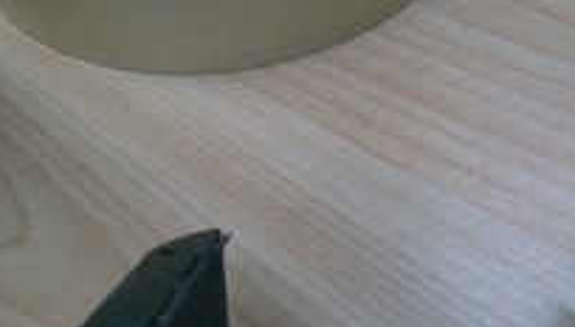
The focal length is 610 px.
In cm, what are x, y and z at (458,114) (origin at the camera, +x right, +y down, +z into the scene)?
(3.7, -1.1, 13.0)

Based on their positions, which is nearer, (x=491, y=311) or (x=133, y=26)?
(x=491, y=311)

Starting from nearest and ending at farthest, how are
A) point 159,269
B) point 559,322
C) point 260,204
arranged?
point 159,269 < point 559,322 < point 260,204

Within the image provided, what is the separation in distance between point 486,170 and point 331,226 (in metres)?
0.03

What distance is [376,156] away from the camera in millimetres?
126

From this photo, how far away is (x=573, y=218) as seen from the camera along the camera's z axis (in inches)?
4.43

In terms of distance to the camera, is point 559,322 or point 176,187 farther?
point 176,187

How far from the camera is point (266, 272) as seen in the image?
11.3 centimetres

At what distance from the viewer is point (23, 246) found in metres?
0.12

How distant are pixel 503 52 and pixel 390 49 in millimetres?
26

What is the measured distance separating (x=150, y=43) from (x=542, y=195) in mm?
88

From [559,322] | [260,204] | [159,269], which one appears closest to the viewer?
[159,269]

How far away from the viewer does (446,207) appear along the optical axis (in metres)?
0.12

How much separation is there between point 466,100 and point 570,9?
0.04 m

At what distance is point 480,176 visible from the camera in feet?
0.40

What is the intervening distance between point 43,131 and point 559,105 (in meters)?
0.11

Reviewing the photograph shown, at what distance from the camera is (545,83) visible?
133mm

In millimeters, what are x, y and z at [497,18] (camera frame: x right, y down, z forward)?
(51, -35, 147)

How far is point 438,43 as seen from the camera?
0.14 m

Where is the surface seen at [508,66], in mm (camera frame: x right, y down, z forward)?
(51, -22, 137)

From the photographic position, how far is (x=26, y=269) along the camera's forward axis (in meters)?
0.12

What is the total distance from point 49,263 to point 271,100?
0.06m

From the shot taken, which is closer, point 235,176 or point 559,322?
point 559,322
